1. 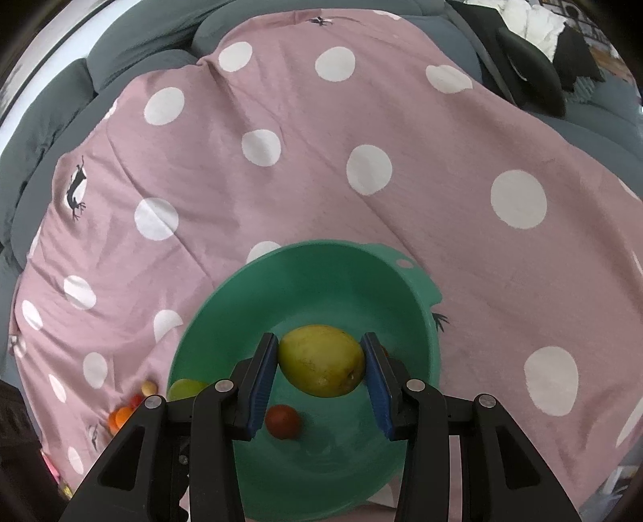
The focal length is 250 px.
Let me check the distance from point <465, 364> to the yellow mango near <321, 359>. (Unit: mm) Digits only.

152

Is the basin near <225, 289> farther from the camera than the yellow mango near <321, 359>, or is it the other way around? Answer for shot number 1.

basin

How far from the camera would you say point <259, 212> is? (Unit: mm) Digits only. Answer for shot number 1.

363

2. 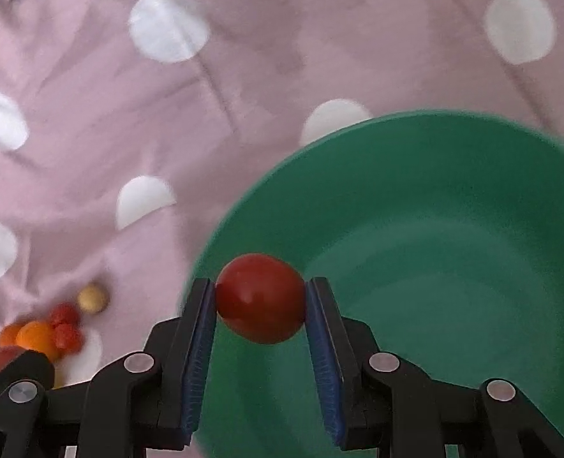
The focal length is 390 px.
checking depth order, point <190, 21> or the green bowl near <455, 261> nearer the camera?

green bowl near <455, 261>

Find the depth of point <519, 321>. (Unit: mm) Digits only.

181

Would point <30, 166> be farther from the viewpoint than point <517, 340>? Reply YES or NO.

YES.

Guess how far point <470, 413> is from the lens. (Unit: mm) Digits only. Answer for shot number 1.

65

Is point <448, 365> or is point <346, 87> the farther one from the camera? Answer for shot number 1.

point <346, 87>

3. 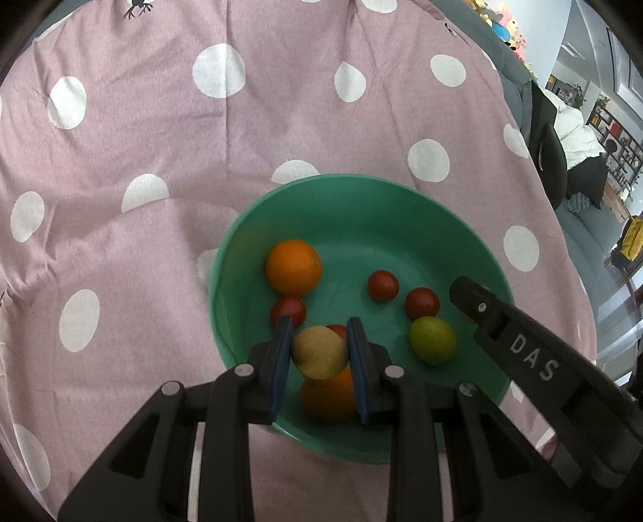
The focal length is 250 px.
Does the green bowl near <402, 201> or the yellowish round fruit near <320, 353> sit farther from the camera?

green bowl

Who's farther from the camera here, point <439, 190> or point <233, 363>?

point <439, 190>

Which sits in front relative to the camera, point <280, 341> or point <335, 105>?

point <280, 341>

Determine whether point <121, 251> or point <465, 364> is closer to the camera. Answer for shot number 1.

point <465, 364>

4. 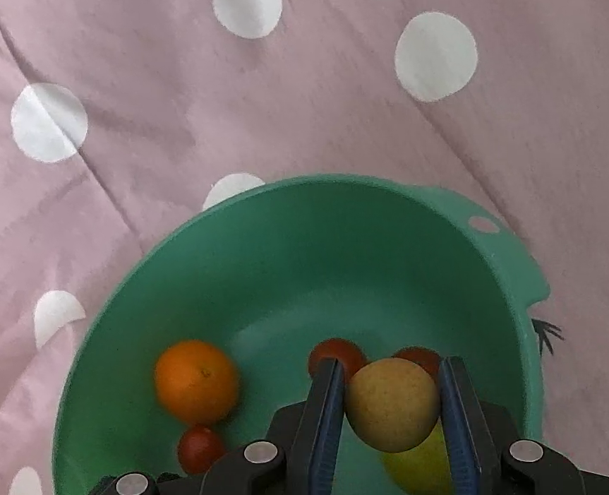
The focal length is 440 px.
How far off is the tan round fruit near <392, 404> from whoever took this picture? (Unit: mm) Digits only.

104

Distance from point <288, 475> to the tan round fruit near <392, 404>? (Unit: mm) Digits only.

38

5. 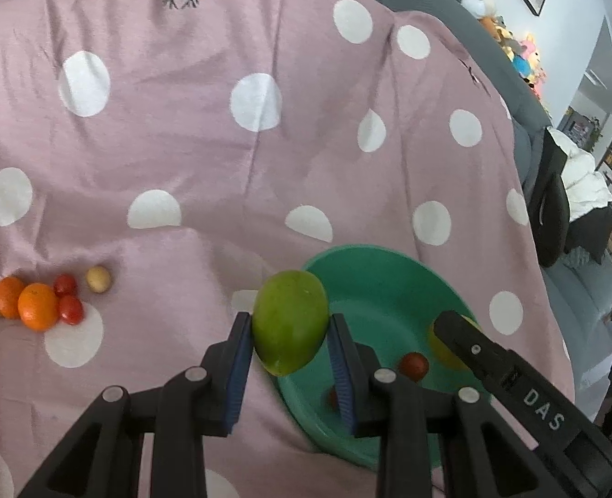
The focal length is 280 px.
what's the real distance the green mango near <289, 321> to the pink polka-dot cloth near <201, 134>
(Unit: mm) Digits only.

261

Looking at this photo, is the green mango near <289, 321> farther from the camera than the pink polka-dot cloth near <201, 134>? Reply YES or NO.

NO.

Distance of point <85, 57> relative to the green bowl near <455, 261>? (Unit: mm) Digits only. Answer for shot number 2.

339

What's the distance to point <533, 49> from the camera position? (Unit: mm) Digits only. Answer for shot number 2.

250

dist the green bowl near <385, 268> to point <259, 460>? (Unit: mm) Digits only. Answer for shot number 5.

216

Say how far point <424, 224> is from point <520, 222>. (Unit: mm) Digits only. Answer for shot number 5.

194

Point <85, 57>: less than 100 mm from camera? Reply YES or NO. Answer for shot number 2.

NO.

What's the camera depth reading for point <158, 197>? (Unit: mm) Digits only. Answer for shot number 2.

383

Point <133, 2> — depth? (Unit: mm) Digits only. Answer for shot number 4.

297

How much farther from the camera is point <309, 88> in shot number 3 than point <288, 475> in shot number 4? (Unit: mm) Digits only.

204

